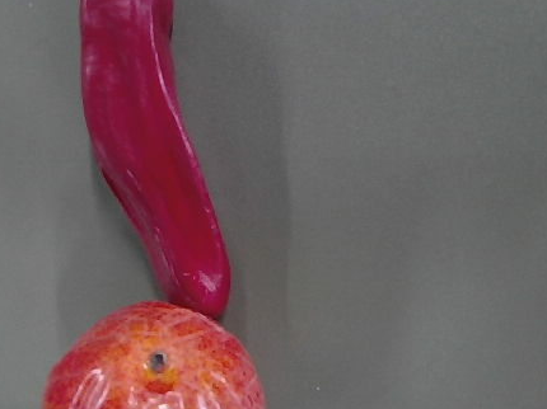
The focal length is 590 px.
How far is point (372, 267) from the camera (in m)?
0.23
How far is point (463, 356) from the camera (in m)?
0.23
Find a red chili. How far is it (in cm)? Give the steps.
Pixel: (143, 146)
Opposite edges: (85, 119), (178, 99)
Apparent size = sqrt((178 - 85)^2 + (119 - 99)^2) = 95 px
Actual size ≈ 3.3 cm
Depth = focal length * actual size / apparent size = 590 * 3.3 / 95 = 20.5 cm
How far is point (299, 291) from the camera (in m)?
0.24
